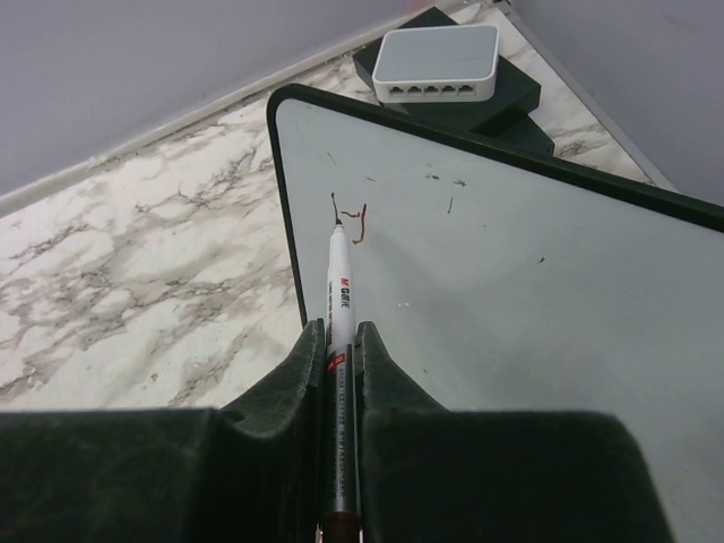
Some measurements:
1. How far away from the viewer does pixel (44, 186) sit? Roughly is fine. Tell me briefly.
About 55 centimeters.
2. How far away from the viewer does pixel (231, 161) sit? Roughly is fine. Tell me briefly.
About 49 centimeters.
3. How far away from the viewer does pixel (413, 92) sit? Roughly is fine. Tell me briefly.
About 38 centimeters.
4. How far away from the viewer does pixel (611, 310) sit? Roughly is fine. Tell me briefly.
About 16 centimeters.
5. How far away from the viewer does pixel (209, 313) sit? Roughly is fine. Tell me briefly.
About 41 centimeters.
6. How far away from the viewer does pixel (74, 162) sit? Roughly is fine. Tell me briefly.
About 56 centimeters.
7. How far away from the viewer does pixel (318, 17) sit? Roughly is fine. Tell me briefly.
51 centimeters from the camera.
